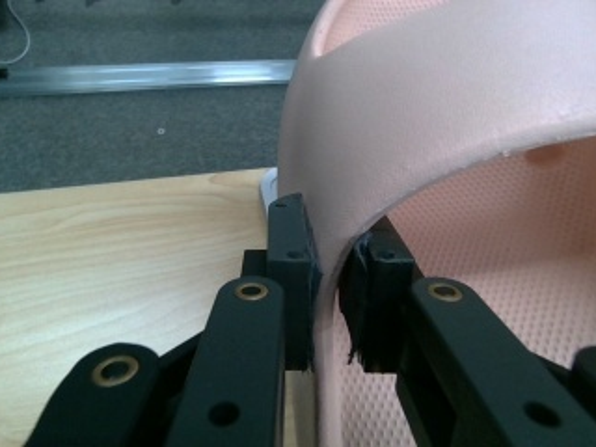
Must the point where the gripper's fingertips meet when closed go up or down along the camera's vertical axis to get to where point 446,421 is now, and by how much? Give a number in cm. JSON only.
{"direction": "down", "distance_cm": 3.1}

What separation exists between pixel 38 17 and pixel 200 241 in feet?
4.045

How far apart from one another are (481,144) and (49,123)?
1.224 metres

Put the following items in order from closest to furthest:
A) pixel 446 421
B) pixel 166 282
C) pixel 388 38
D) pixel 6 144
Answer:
1. pixel 446 421
2. pixel 388 38
3. pixel 166 282
4. pixel 6 144

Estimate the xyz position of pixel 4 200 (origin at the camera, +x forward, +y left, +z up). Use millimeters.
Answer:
(328, 247, 20)

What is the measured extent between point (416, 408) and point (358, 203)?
1.59 inches

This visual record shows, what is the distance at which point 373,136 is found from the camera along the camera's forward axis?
0.289ft

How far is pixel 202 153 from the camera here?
1.116 meters

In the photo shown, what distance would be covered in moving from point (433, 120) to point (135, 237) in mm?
310

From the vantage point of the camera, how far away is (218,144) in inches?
44.91

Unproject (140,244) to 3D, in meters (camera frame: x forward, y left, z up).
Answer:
(0.339, 0.134, -0.018)

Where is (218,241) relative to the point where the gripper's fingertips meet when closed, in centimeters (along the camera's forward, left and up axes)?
(24.4, 7.6, -1.4)

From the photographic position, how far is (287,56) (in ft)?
4.339

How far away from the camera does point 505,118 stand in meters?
0.075

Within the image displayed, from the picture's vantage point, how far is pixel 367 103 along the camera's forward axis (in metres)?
0.092

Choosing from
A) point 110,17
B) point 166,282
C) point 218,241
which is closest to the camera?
point 166,282

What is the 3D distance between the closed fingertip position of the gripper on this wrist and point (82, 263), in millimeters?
280

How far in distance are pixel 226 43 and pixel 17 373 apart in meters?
1.212

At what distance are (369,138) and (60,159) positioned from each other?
1.133 metres

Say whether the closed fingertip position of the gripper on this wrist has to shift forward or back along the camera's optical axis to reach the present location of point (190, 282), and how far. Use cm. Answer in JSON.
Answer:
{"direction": "forward", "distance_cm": 22.5}

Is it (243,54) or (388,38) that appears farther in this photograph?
(243,54)

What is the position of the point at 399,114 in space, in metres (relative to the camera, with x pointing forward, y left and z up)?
(0.086, -0.021, 0.023)

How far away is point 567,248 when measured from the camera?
182 millimetres

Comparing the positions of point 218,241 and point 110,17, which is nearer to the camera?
point 218,241

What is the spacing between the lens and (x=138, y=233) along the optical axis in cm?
34.2

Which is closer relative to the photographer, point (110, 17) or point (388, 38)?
point (388, 38)

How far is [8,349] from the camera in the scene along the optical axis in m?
0.288
